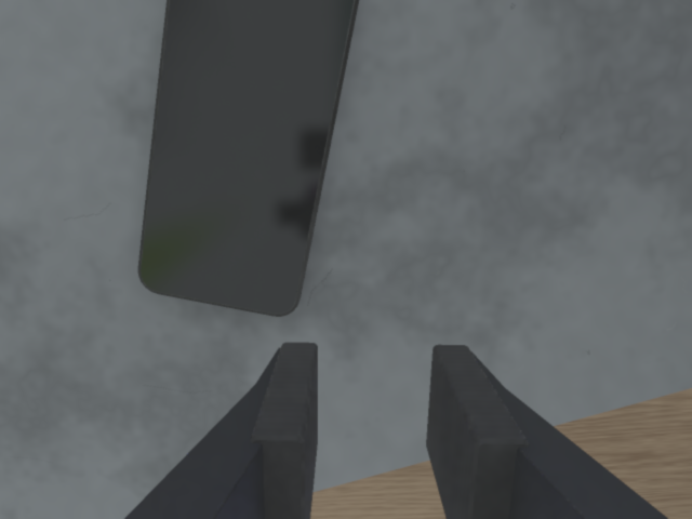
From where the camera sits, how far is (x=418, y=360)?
0.709ft

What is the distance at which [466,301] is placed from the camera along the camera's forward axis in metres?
0.209

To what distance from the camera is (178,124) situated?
0.180 meters

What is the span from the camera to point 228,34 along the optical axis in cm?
17.3

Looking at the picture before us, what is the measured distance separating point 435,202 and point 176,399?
0.157 meters

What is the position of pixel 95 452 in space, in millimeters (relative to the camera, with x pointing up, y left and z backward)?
(-98, 127, -225)

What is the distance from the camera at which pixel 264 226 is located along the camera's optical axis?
0.626 ft

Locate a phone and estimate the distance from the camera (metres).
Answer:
[241, 148], 0.183 metres

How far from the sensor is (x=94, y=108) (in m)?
0.186

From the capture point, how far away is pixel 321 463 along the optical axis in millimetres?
228

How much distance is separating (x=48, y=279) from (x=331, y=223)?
0.133 metres

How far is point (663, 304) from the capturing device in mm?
212

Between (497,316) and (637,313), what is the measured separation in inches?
2.65

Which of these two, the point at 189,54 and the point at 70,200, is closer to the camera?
the point at 189,54

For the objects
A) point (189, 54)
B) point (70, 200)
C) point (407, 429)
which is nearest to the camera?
point (189, 54)

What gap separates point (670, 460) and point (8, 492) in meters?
0.347

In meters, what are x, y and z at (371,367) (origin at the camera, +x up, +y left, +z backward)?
(-0.053, -0.012, -0.216)

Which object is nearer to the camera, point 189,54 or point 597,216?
point 189,54
